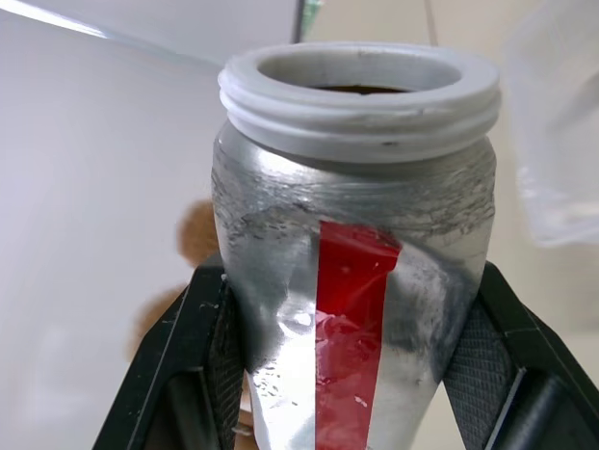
[request] How far off is the lidless jar near (352, 280) from whoever took this picture, in mm?
[reply] About 58 mm.
[request] what is distance of the spot at pixel (450, 351) to the camera
Report lengths in mm.
[reply] About 73 mm.
[request] Compute the depth of the spot at pixel (352, 149) in camera coordinates. Report lengths in mm.
[reply] About 52 mm.
[request] Could you estimate how far the spot at pixel (436, 275) is from the camera, in mm?
[reply] About 61 mm.
[request] I'd like the distance from the camera to the spot at pixel (203, 392). Report lengths in mm.
[reply] About 61 mm.
[request] camera to the spot at pixel (247, 293) distance pls
Report lengths in mm.
[reply] About 69 mm.
